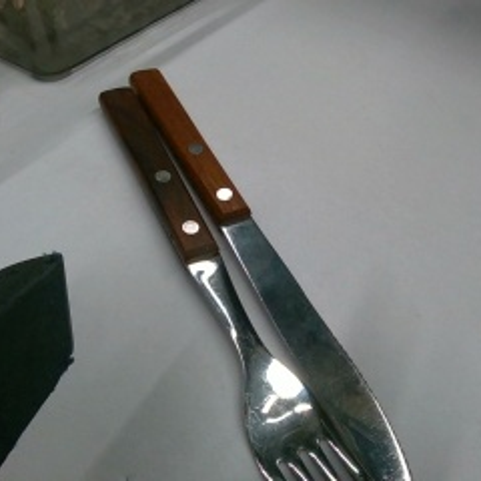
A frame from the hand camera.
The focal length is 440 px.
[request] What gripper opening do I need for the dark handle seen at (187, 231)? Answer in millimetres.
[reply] about 12 mm
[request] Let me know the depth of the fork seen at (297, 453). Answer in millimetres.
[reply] about 113 mm
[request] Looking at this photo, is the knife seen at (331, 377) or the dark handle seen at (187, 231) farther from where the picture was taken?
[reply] the dark handle
